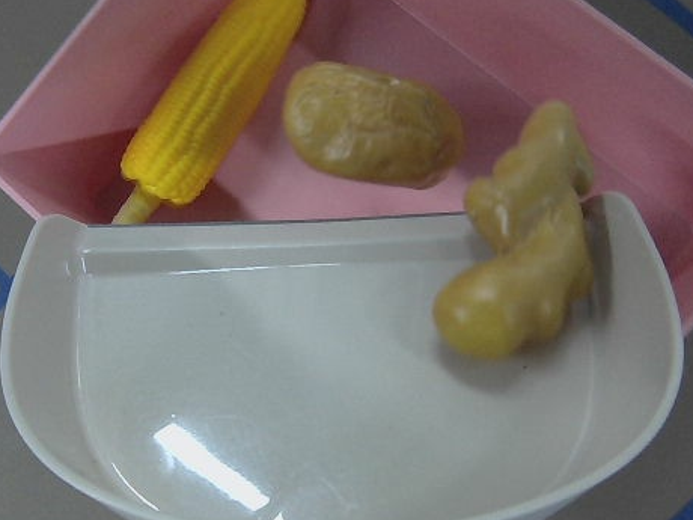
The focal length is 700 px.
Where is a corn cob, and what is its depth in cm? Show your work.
Pixel: (175, 151)
Edge pixels: (171, 82), (241, 128)
Size in pixels = sqrt((241 - 171)**2 + (128 - 82)**2) = 84 px
True size ~ 4.9 cm
Distance from the camera = focal length * true size / size in pixels = 700 * 4.9 / 84 = 40.8 cm
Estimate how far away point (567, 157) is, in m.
0.251
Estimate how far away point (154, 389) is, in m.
0.240
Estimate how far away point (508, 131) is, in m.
0.413
